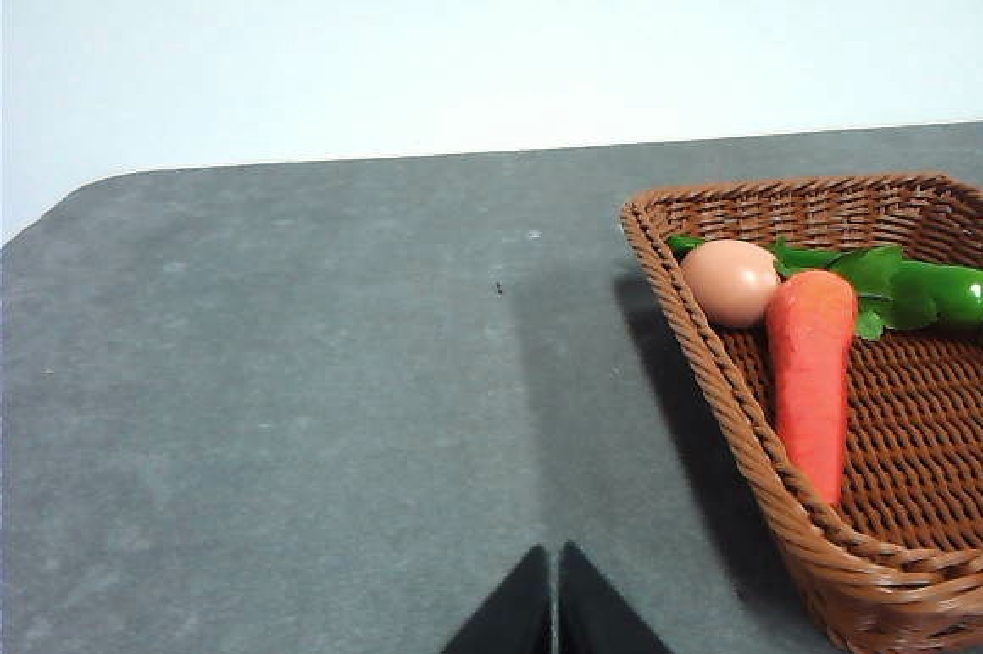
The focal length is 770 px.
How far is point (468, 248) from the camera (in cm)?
53.3
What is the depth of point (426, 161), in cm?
69.8
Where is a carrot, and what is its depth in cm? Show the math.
Location: (810, 312)
Edges: (775, 382), (846, 388)
Apparent size = √((846 - 775)² + (388 - 382)²) = 71 px
Real size ≈ 2.9 cm
Distance from the camera = focal length · real size / apparent size = 770 · 2.9 / 71 = 31.5 cm
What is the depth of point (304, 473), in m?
0.33
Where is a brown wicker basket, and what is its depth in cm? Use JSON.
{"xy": [961, 558], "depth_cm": 19.1}
